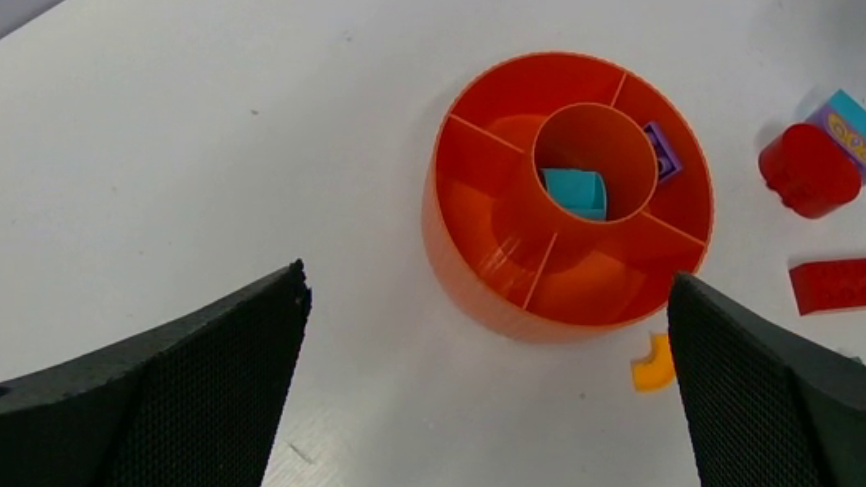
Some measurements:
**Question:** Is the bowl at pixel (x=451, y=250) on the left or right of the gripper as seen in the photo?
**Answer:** Looks like left.

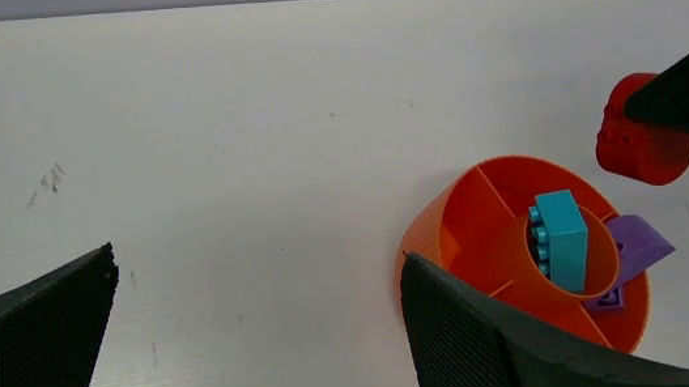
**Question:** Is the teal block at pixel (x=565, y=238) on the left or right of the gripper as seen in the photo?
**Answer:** Looks like right.

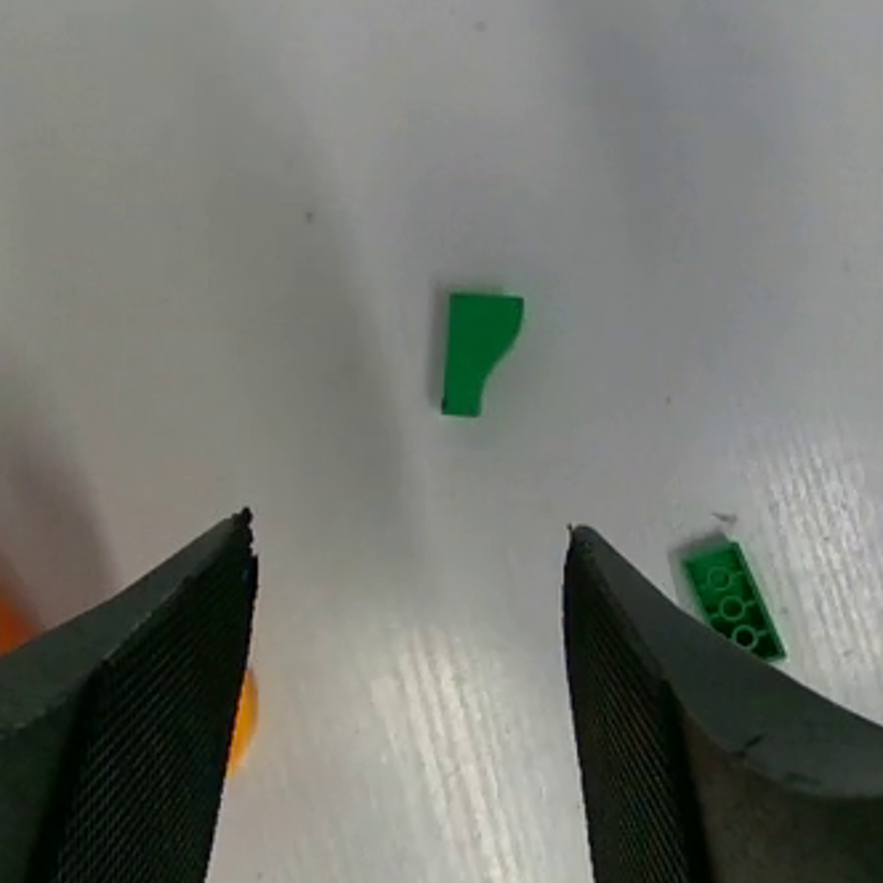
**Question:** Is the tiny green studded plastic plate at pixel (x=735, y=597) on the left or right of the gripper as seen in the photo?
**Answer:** Looks like right.

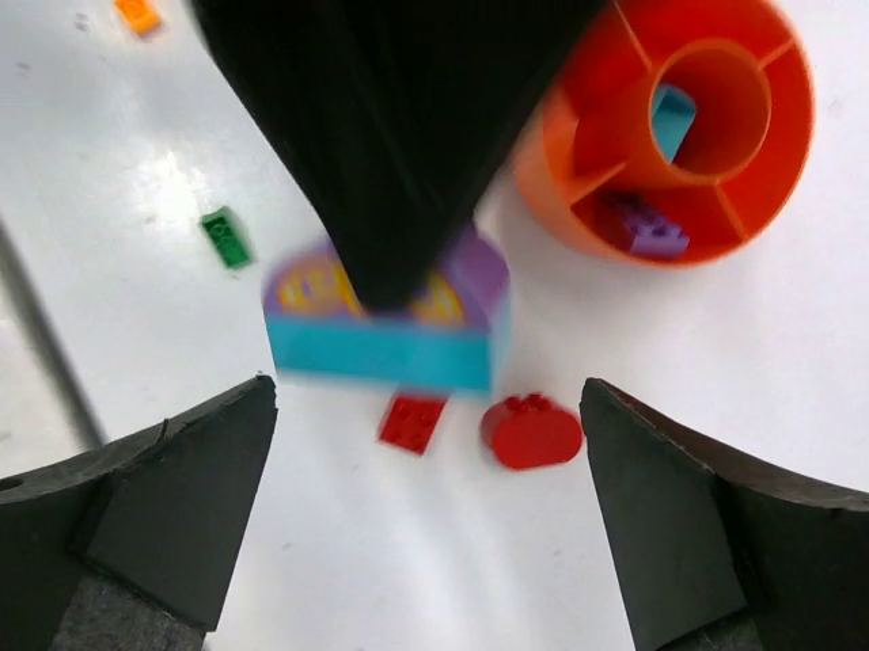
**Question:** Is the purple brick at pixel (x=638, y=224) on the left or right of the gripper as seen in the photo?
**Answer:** Looks like right.

